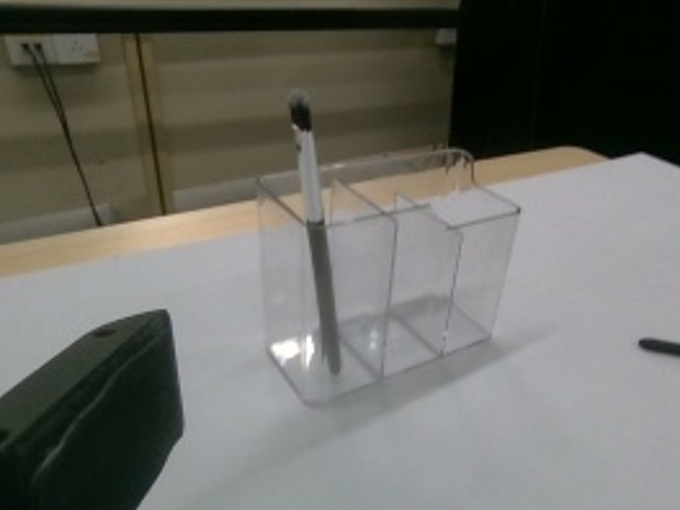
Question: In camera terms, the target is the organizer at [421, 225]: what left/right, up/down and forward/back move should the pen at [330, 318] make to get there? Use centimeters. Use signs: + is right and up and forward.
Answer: 4.1, 4.3, 0.2

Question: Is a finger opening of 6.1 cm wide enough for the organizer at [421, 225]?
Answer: no

